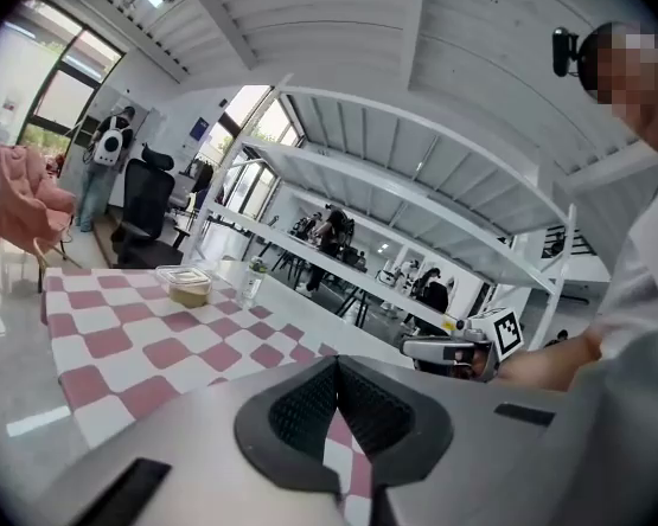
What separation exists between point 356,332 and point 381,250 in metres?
4.596

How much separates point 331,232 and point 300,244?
1.885 metres

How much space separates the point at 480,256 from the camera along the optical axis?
2.709 ft

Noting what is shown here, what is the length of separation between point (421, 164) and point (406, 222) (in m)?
0.416

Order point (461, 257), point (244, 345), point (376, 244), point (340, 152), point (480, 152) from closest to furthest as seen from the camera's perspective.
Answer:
point (244, 345)
point (480, 152)
point (461, 257)
point (340, 152)
point (376, 244)

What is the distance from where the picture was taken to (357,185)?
0.912m

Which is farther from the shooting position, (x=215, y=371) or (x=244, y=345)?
(x=244, y=345)

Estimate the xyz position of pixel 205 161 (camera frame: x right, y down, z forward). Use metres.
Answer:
(-2.772, -2.296, 3.320)

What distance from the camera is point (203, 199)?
2901mm

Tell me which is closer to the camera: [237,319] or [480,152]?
[237,319]

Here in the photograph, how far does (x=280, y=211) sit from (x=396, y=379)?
22.290 ft

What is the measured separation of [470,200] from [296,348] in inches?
56.61

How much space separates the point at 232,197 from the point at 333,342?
224.66 inches

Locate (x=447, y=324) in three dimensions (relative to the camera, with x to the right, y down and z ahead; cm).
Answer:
(50.2, 25.7, 64.9)

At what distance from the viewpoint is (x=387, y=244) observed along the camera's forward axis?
17.864 ft

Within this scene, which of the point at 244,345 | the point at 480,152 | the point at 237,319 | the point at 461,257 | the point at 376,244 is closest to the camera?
the point at 244,345

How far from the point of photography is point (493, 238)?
0.625 meters

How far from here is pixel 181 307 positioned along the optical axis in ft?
1.296

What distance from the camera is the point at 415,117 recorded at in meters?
0.699

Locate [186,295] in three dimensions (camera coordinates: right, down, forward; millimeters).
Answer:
(-380, 83, 405)

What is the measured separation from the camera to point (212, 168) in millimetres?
3441

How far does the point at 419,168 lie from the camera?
3.504 feet

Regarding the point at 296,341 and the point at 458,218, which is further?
the point at 458,218
